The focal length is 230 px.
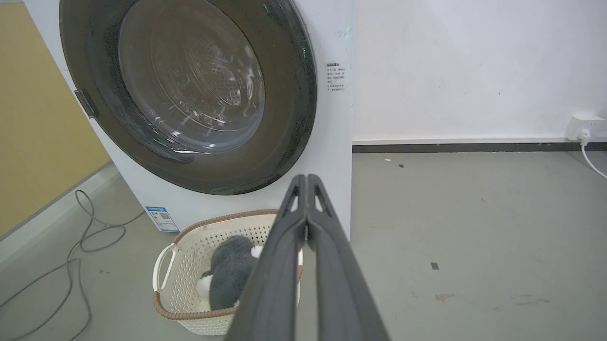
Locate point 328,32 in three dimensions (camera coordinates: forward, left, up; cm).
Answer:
(35.8, -4.0, 21.2)

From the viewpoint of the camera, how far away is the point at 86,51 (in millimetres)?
411

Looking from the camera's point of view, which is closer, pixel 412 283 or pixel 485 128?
pixel 412 283

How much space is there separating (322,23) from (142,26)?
339 millimetres

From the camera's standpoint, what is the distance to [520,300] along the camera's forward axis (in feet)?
1.627

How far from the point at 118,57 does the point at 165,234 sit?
56.9 centimetres

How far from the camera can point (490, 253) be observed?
1.969 feet

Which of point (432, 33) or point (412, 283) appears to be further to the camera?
point (432, 33)

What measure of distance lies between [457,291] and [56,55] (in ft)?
3.342

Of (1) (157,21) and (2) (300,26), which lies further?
(1) (157,21)

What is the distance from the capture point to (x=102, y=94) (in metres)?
0.459

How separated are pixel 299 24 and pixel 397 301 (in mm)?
595

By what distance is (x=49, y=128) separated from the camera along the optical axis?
0.866 m

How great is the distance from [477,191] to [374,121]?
0.445m

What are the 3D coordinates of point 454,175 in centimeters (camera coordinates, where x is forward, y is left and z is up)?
(86.6, -57.1, -2.6)

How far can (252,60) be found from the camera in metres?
0.424

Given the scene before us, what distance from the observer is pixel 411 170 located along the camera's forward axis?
3.030 ft

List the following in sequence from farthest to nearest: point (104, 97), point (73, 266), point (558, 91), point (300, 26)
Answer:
point (558, 91), point (73, 266), point (104, 97), point (300, 26)

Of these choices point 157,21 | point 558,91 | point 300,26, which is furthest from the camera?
point 558,91

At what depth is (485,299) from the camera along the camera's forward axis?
509mm

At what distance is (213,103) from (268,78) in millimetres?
177

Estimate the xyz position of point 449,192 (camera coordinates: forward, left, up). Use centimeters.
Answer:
(80.3, -51.0, -8.0)

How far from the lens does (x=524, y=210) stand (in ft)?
2.280
